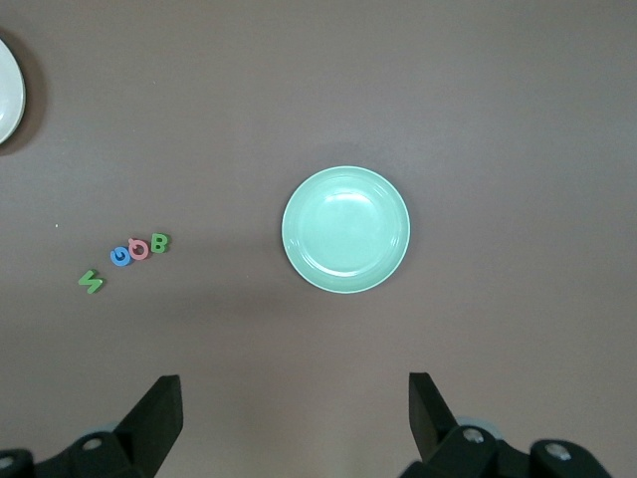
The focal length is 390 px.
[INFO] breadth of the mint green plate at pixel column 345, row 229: 8 in.
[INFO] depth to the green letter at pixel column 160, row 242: 24 in.
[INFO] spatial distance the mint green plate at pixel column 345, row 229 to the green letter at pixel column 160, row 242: 12 in.
